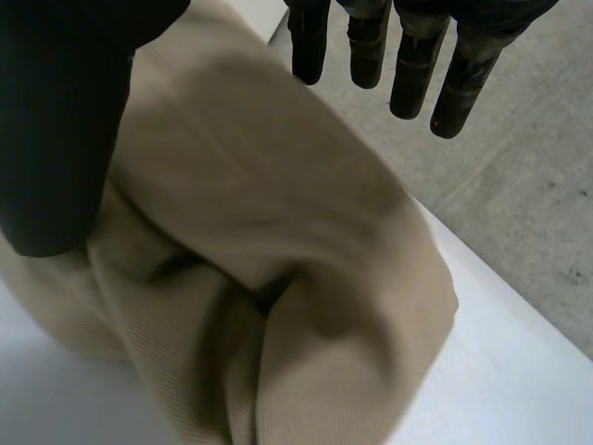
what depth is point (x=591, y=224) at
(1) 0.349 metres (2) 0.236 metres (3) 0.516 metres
(3) 0.516 metres
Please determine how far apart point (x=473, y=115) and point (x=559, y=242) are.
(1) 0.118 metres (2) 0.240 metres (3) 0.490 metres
(2) 0.240 metres
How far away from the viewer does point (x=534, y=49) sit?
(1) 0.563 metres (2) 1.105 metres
(1) 0.563 metres
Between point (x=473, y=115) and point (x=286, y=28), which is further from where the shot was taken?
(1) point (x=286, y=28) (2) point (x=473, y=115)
(1) point (x=286, y=28)
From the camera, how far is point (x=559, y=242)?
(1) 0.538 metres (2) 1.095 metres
(1) 0.538 metres
